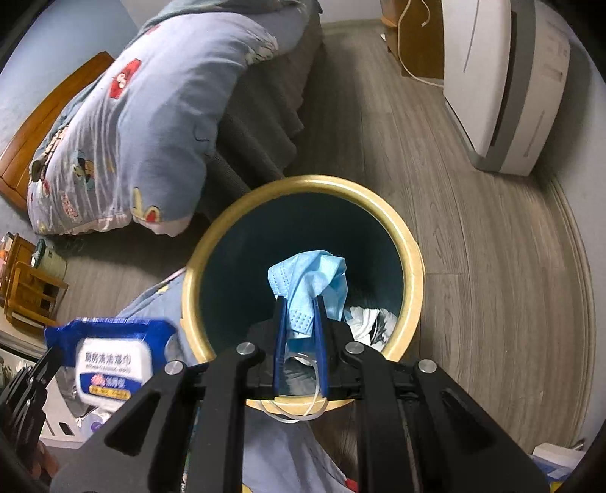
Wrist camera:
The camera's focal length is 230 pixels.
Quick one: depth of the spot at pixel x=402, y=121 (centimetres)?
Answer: It's 65.6 cm away.
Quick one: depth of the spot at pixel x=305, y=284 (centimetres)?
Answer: It's 13.5 cm away.
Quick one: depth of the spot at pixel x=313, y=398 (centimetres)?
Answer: It's 17.0 cm away.
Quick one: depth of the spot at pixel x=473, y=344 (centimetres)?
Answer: It's 34.0 cm away.
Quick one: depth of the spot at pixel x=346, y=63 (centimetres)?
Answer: It's 99.3 cm away.
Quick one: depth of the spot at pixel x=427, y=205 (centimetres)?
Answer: It's 50.3 cm away.
